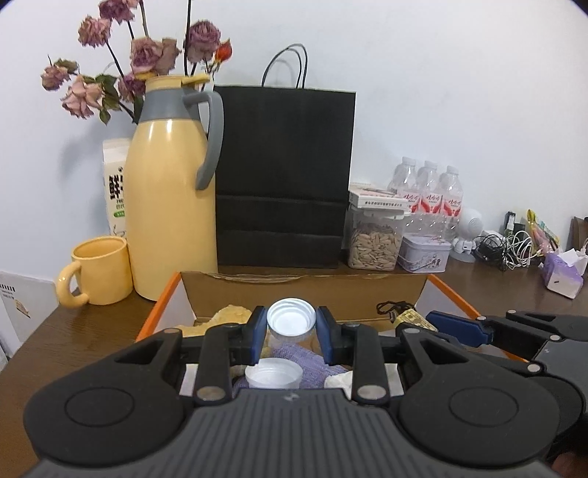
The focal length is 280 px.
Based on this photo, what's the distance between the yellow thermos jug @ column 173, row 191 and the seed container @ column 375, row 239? roughly 14 in
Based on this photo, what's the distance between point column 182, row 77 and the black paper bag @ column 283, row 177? roughly 9 in
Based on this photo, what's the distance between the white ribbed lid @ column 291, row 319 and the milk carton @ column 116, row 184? roughly 16 in
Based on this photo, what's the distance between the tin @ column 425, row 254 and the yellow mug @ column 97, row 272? roughly 22 in
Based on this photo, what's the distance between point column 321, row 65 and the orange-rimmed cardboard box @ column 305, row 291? roughly 19 in
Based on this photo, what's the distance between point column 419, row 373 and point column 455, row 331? roughly 5 in
